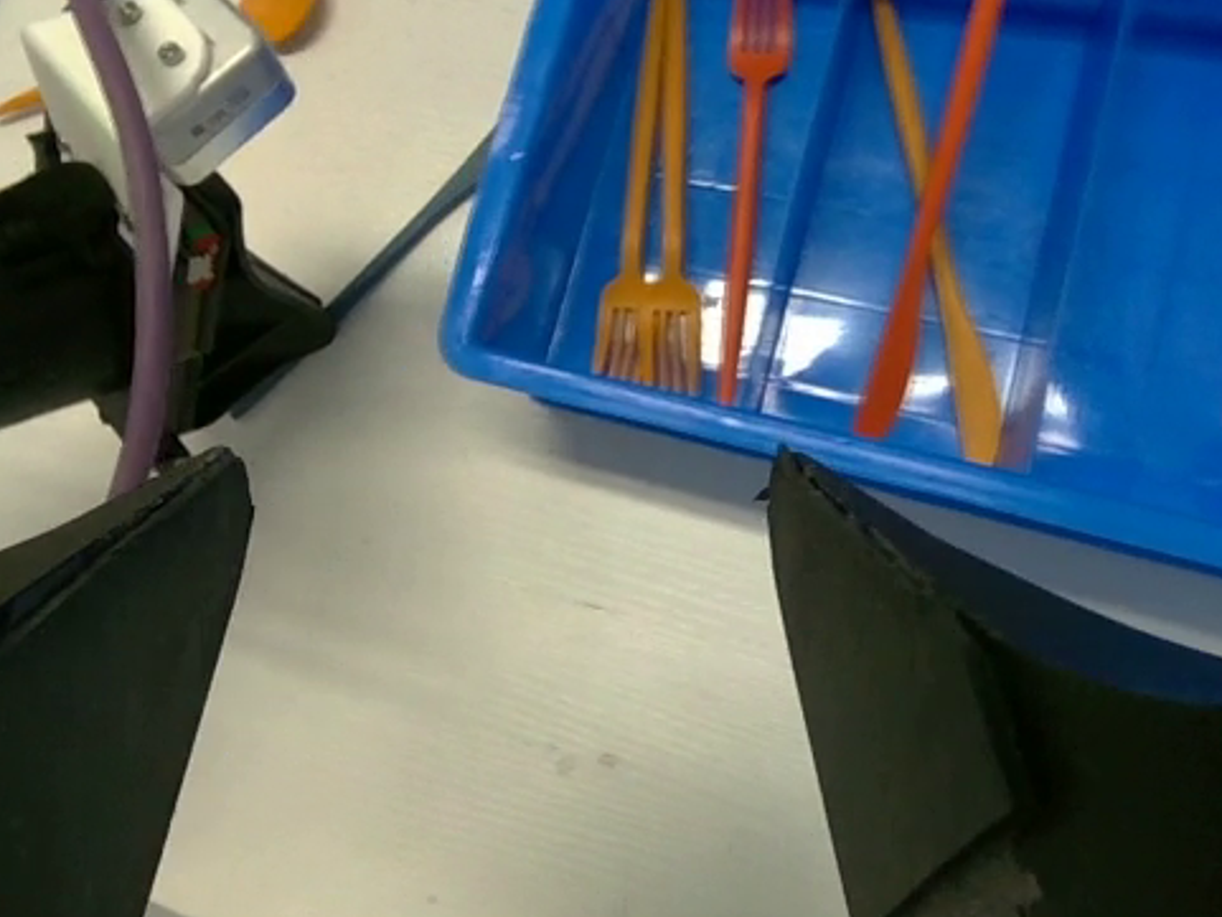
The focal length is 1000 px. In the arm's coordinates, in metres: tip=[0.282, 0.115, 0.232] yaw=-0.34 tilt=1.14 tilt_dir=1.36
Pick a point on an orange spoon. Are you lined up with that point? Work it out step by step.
Orange spoon: pixel (895, 356)
Where the gripper would land if lowered vertically: (691, 546)
Offset right in the picture ≈ 0.072 m
Offset up in the picture ≈ 0.061 m
Picture right, in the arm's axes = (cos(yaw), sin(yaw)) = (cos(-0.34), sin(-0.34)) = (0.943, -0.333)
Picture up, in the arm's axes = (-sin(yaw), cos(yaw)) = (0.333, 0.943)
Move = offset right × picture right + offset up × picture up = 0.072 × (0.943, -0.333) + 0.061 × (0.333, 0.943) = (0.088, 0.034) m
New position = tip + move = (0.282, 0.115) + (0.088, 0.034) = (0.370, 0.149) m
Distance to move = √(0.088² + 0.034²) = 0.094 m
Lined up (within 0.02 m)? 0.094 ≥ 0.02, so no
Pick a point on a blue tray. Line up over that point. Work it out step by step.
Blue tray: pixel (1154, 217)
Where the gripper would land if lowered vertically: (691, 546)
Offset right in the picture ≈ 0.160 m
Offset up in the picture ≈ 0.109 m
Picture right, in the arm's axes = (cos(yaw), sin(yaw)) = (cos(-0.34), sin(-0.34)) = (0.943, -0.333)
Picture up, in the arm's axes = (-sin(yaw), cos(yaw)) = (0.333, 0.943)
Move = offset right × picture right + offset up × picture up = 0.160 × (0.943, -0.333) + 0.109 × (0.333, 0.943) = (0.187, 0.050) m
New position = tip + move = (0.282, 0.115) + (0.187, 0.050) = (0.469, 0.165) m
Distance to move = √(0.187² + 0.050²) = 0.194 m
Already lined up (within 0.02 m)? 0.194 ≥ 0.02, so no
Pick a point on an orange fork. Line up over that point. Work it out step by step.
Orange fork: pixel (760, 21)
Where the gripper would land if lowered vertically: (691, 546)
Offset right in the picture ≈ 0.032 m
Offset up in the picture ≈ 0.194 m
Picture right, in the arm's axes = (cos(yaw), sin(yaw)) = (cos(-0.34), sin(-0.34)) = (0.943, -0.333)
Picture up, in the arm's axes = (-sin(yaw), cos(yaw)) = (0.333, 0.943)
Move = offset right × picture right + offset up × picture up = 0.032 × (0.943, -0.333) + 0.194 × (0.333, 0.943) = (0.095, 0.172) m
New position = tip + move = (0.282, 0.115) + (0.095, 0.172) = (0.377, 0.287) m
Distance to move = √(0.095² + 0.172²) = 0.196 m
Already lined up (within 0.02 m)? 0.196 ≥ 0.02, so no
